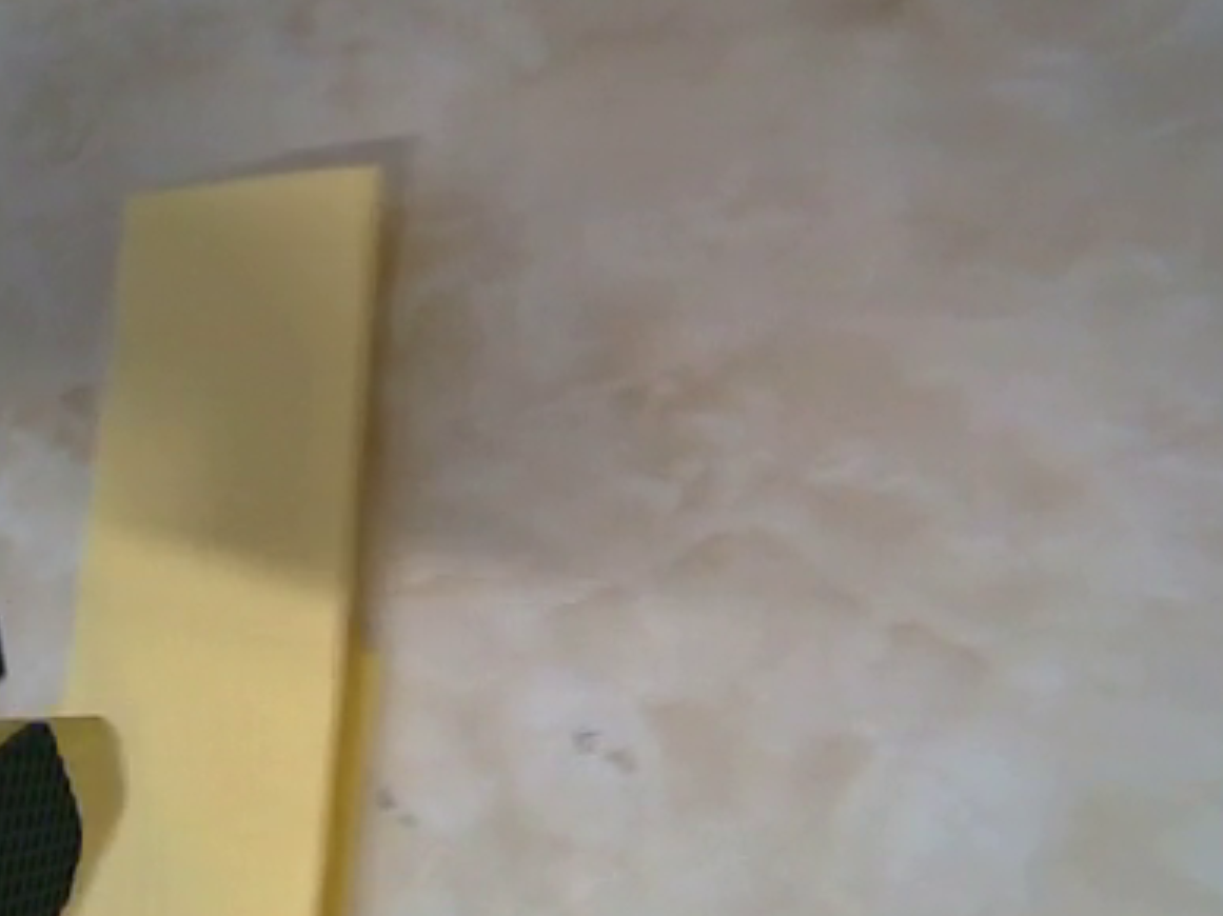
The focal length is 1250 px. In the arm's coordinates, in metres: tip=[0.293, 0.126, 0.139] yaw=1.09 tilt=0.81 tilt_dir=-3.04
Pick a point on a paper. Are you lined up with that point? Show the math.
Paper: at (238, 585)
Where the gripper would land if it went straight down: (1055, 663)
Offset right in the picture ≈ -0.185 m
Offset up in the picture ≈ 0.011 m
Picture right, in the arm's axes = (cos(yaw), sin(yaw)) = (cos(1.09), sin(1.09)) = (0.462, 0.887)
Picture up, in the arm's axes = (-sin(yaw), cos(yaw)) = (-0.887, 0.462)
Move = offset right × picture right + offset up × picture up = -0.185 × (0.462, 0.887) + 0.011 × (-0.887, 0.462) = (-0.095, -0.159) m
Target = tip + move = (0.293, 0.126) + (-0.095, -0.159) = (0.198, -0.033) m
Length of the move = √((-0.095)² + (-0.159)²) = 0.185 m
Lined up (within 0.02 m)? 0.185 ≥ 0.02, so no
